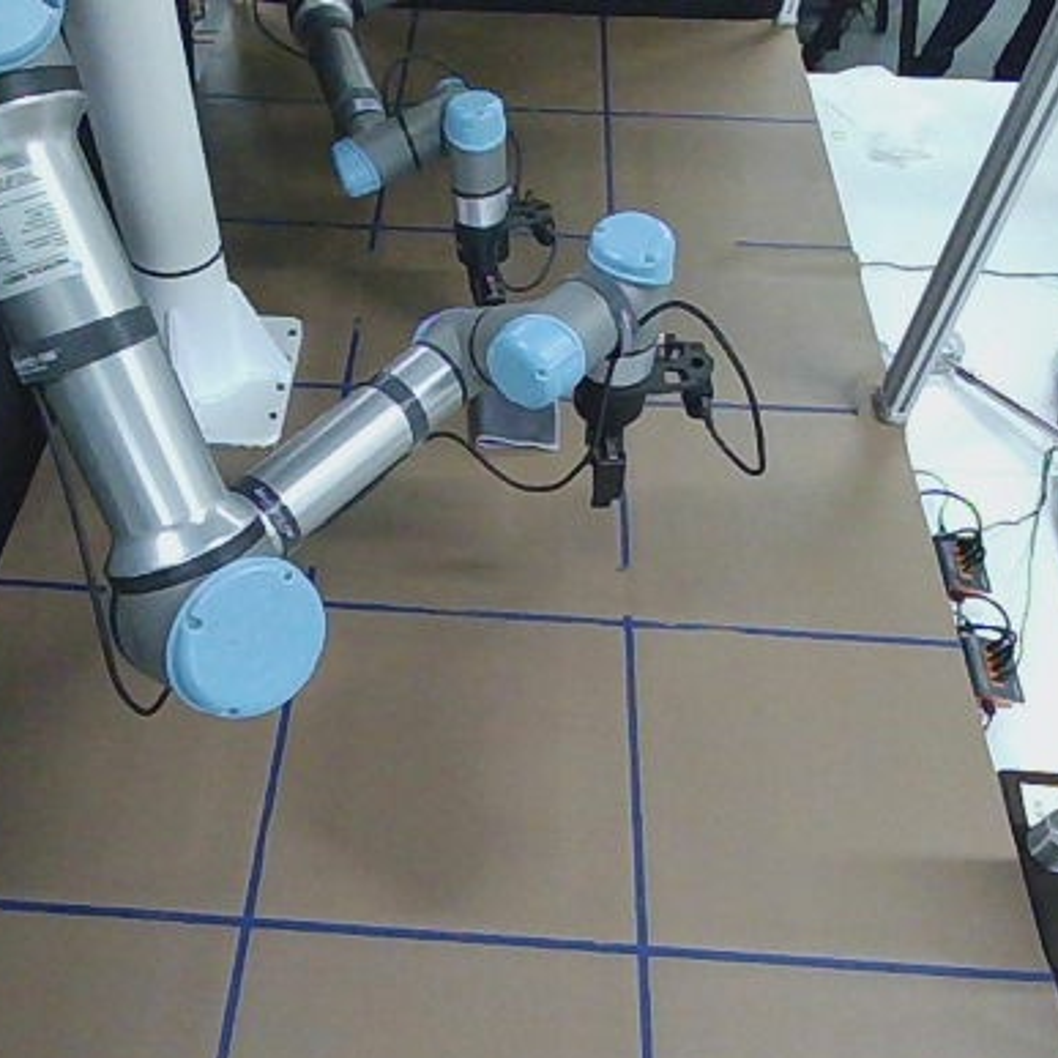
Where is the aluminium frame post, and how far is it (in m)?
(1004, 179), 1.129 m
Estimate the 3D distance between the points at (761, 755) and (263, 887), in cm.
56.5
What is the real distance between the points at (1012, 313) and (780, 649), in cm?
98.6
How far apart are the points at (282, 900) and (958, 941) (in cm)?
68.1
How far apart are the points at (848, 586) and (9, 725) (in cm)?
102.7
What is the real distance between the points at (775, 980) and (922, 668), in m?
0.440
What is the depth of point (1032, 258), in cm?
185.1
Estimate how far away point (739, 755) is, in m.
1.134
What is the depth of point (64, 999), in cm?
97.8
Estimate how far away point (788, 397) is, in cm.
147.2
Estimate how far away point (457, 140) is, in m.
1.294
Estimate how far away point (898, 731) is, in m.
1.149
